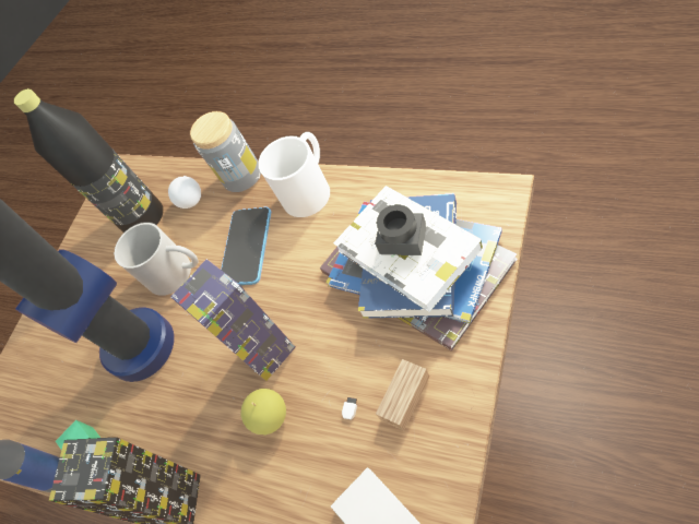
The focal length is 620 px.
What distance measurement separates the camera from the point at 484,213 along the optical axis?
94.8 centimetres

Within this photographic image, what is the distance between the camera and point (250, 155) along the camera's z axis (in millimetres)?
1073

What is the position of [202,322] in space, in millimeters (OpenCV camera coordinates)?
(-176, 72, 741)

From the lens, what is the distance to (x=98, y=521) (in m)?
1.757

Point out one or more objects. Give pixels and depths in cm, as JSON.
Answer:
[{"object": "jar", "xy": [225, 151], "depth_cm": 101.8}, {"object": "phone", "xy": [246, 245], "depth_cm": 103.5}, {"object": "box", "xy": [125, 483], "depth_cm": 70.1}]

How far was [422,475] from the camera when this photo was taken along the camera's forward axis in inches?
30.74

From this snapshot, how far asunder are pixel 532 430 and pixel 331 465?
2.942 feet

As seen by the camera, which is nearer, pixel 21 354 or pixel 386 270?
pixel 386 270

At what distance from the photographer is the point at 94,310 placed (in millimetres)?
838

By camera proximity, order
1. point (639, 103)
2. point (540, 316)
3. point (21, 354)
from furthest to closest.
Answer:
1. point (639, 103)
2. point (540, 316)
3. point (21, 354)

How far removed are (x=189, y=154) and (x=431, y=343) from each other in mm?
1800

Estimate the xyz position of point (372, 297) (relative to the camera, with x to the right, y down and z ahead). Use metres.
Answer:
(0.033, 0.050, 0.869)

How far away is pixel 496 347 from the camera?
83.7 centimetres

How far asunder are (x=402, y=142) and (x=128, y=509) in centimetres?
165.4

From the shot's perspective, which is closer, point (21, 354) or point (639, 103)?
point (21, 354)

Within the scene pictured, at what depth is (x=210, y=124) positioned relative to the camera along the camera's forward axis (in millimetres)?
1018

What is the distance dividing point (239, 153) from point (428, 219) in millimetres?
360

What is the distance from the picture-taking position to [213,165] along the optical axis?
3.427 feet
